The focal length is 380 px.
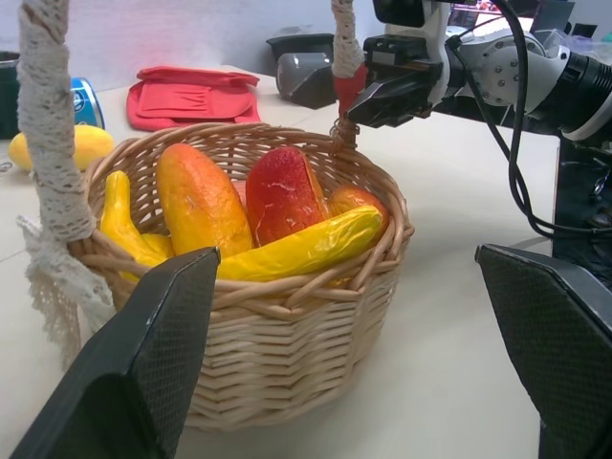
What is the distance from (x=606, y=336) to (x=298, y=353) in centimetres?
12.7

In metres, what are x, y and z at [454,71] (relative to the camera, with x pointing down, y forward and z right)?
(-0.126, 0.294, 0.118)

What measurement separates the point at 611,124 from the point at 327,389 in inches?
11.97

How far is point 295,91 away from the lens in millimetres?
683

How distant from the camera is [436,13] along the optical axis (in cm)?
24.4

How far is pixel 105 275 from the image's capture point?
15.0 cm

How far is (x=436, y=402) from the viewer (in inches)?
9.13

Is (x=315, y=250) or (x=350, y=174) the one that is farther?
(x=350, y=174)

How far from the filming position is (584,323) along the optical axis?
6.2cm

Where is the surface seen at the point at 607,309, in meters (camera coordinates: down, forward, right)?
(0.013, 0.062, 0.050)

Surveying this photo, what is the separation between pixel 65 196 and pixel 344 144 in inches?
6.88

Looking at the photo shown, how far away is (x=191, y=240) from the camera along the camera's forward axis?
20.3 centimetres

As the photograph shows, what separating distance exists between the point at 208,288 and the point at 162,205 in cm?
14.5

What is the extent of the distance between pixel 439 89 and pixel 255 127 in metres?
0.134

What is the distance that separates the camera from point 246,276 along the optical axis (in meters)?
0.155

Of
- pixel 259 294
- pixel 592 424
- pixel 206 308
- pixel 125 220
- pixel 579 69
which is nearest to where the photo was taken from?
pixel 592 424

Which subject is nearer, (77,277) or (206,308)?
(206,308)

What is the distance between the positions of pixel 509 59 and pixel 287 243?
0.250 meters

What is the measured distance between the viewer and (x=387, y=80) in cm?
24.4

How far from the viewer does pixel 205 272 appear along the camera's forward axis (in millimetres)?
92

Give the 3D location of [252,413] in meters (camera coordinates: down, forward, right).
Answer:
(0.087, 0.181, -0.025)

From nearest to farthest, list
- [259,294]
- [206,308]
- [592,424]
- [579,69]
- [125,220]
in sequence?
[592,424]
[206,308]
[259,294]
[125,220]
[579,69]
